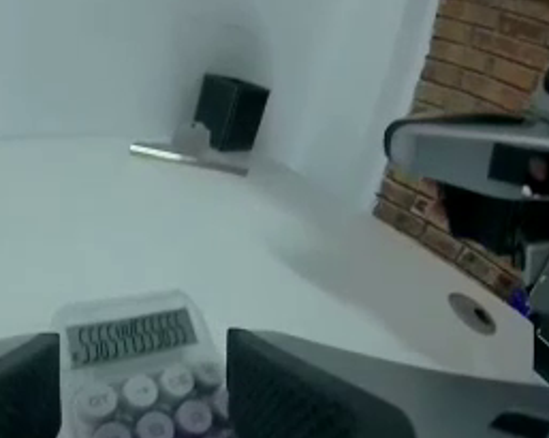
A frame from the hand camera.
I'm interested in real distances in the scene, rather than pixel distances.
Point [424, 193] lies at a distance from point [231, 3] of about 810 mm.
Relative to the camera, point [95, 199] sits at a depth of 320 mm.
Point [231, 3] is at a depth of 535 mm.
Relative to the camera, point [218, 120] sits at a depth of 562 mm.
Relative to the camera, point [9, 315] sits at a depth of 170 mm.
Comparing how far point [424, 193] and point [80, 278] are from the camera, the nearer is point [80, 278].
The depth of point [272, 285] is 327 mm.
The segment joining point [272, 285] and point [80, 278] has a length of 181 mm.
